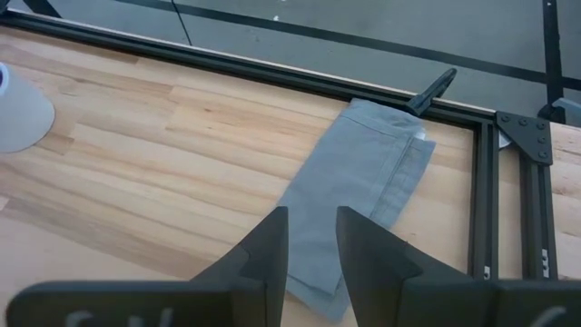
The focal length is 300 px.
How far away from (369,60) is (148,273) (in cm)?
150.5

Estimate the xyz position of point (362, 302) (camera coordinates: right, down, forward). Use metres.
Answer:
(0.020, 0.037, 0.080)

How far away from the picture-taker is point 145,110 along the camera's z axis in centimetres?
41.4

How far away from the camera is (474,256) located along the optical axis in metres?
0.309

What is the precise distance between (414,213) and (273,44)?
4.911 feet

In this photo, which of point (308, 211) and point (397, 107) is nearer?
point (308, 211)

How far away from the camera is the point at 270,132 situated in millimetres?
394

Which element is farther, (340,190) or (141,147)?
(141,147)

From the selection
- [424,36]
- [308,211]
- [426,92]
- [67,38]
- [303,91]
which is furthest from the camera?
[424,36]

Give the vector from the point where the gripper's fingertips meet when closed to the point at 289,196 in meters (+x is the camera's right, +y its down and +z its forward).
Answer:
(-0.010, 0.019, 0.241)

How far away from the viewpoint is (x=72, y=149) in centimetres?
39.1

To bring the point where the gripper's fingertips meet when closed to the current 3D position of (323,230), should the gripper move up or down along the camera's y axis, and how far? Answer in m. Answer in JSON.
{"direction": "down", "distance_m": 0.054}

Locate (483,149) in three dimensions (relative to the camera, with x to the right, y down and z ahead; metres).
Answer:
(0.237, -0.019, 0.355)

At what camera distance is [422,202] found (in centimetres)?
34.6

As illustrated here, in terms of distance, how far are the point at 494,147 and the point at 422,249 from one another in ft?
0.505

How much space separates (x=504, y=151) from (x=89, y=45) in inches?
24.61

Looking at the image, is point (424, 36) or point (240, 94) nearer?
point (240, 94)

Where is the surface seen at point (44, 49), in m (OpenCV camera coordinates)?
(-0.392, -0.186, 0.470)

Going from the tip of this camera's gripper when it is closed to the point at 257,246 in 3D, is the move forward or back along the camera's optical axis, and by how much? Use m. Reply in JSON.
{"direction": "back", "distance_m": 0.037}

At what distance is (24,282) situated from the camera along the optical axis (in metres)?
0.322

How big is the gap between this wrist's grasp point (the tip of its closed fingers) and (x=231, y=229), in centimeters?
25.0

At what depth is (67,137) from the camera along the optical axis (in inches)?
15.72

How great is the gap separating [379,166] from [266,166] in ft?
0.454

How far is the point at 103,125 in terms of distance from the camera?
0.405 metres

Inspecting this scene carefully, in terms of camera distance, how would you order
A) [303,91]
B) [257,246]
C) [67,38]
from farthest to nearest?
[67,38] → [303,91] → [257,246]

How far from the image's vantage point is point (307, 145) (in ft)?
1.262

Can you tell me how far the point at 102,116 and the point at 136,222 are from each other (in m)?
0.172
